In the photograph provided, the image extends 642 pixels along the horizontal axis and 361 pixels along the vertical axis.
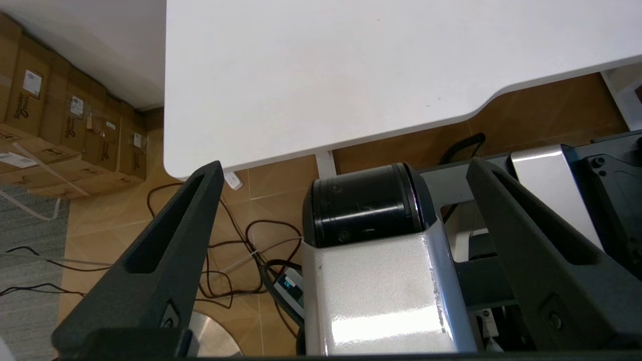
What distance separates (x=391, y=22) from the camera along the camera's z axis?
428 mm

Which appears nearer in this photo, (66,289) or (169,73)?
(169,73)

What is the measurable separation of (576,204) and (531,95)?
94.5cm

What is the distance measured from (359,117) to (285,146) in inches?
3.93

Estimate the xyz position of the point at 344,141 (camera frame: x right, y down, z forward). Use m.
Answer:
(0.023, -0.052, 0.395)

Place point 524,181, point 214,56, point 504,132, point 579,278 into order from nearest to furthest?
point 579,278 → point 524,181 → point 214,56 → point 504,132

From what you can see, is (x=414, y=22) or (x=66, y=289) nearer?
(x=414, y=22)

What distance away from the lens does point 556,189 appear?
1.063 feet

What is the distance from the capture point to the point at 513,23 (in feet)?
1.29

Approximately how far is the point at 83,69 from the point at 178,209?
52.90 inches

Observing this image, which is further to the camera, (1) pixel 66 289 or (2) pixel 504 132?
(1) pixel 66 289

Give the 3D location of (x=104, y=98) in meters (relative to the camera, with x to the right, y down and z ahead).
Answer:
(-0.823, -0.323, 1.193)

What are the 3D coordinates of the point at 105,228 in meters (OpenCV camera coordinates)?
(-0.908, 0.183, 1.324)

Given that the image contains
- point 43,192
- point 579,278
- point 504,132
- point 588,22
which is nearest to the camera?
point 579,278

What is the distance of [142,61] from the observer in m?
1.05

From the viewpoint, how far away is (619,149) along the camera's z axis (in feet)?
1.09

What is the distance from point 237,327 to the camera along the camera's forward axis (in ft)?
3.65

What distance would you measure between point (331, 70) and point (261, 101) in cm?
10.2

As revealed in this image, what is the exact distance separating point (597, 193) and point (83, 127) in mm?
1330

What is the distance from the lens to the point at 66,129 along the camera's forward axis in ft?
3.29

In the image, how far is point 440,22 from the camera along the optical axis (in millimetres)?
413

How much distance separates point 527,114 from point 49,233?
1933 mm

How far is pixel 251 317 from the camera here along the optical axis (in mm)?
1115
